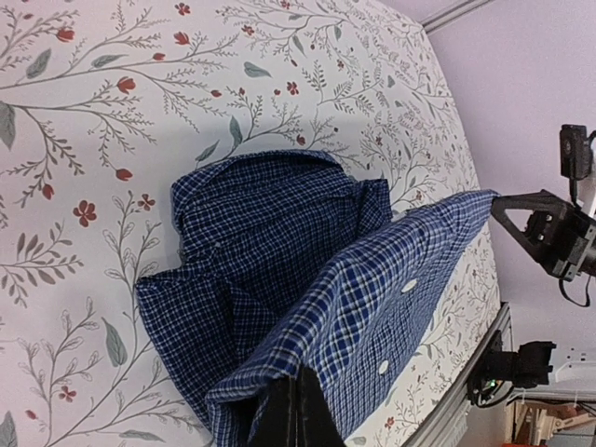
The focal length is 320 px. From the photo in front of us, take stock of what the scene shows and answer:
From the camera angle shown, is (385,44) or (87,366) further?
(385,44)

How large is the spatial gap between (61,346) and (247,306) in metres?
0.138

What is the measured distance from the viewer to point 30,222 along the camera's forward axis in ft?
0.515

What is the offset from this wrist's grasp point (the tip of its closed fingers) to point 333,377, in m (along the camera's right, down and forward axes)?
(0.017, 0.020, 0.038)

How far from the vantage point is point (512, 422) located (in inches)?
26.85

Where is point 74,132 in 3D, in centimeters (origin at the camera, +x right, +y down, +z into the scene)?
(-15.6, -6.1, 18.2)

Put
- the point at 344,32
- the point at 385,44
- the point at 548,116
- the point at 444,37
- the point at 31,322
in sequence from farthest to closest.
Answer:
1. the point at 444,37
2. the point at 548,116
3. the point at 385,44
4. the point at 344,32
5. the point at 31,322

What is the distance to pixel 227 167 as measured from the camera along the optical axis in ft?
0.802

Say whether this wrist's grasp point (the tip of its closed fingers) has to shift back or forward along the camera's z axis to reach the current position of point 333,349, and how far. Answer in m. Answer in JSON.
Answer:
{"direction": "forward", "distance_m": 0.039}

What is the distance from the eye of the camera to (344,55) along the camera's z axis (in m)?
0.389

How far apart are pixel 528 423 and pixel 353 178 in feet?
4.471

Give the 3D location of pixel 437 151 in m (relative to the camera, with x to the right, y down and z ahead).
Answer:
(0.247, -0.118, 0.507)

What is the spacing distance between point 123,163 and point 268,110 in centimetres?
14.7

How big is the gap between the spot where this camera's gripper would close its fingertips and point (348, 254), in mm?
82

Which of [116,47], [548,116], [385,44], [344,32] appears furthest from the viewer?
[548,116]

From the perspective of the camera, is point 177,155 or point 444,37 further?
point 444,37

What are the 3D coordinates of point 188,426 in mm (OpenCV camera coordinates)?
(-81, 157, 197)

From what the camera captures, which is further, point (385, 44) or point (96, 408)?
point (385, 44)

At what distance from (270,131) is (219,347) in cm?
19.4

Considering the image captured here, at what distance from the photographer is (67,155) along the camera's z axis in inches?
7.01

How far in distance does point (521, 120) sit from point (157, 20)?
0.711m

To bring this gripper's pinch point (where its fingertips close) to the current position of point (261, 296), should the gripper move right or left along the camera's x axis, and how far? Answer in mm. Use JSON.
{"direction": "left", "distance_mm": 27}

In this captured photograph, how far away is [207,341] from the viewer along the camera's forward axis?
211 mm

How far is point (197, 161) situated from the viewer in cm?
24.0

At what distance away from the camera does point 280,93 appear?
12.03 inches

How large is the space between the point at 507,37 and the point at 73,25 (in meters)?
0.795

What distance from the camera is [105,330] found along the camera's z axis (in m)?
0.178
